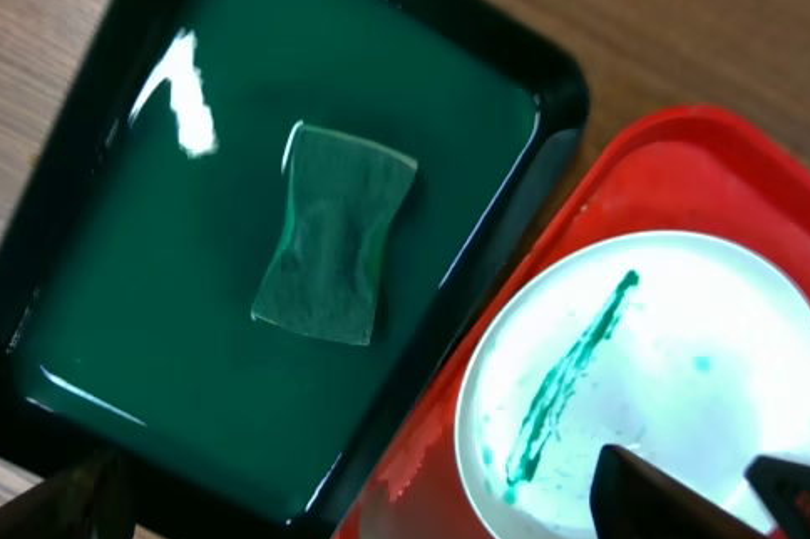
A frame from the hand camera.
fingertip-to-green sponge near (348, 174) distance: 157mm
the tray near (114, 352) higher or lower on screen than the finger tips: Higher
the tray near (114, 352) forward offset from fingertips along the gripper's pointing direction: 157mm
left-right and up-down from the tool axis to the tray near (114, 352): Left by 124mm / down by 76mm
